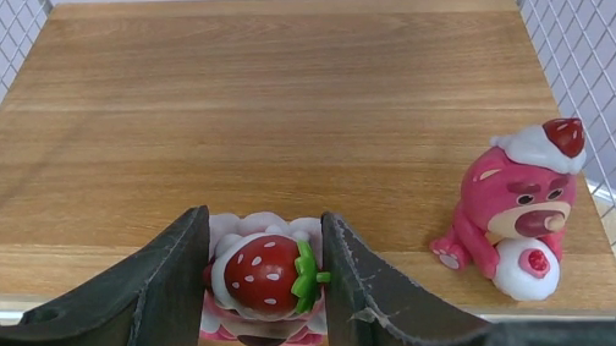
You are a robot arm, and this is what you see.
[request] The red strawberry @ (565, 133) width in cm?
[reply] 1.1 cm
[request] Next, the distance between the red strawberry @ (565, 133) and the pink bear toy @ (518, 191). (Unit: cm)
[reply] 2.2 cm
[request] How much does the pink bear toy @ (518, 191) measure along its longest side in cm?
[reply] 6.0 cm
